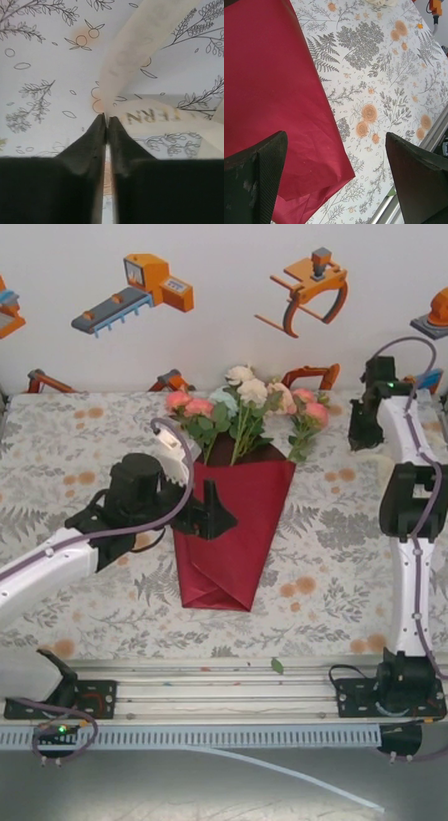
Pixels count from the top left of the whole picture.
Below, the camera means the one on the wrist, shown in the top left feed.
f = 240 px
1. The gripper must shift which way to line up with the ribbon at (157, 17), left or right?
right
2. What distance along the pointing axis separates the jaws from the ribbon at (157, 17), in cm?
roughly 3.9 centimetres
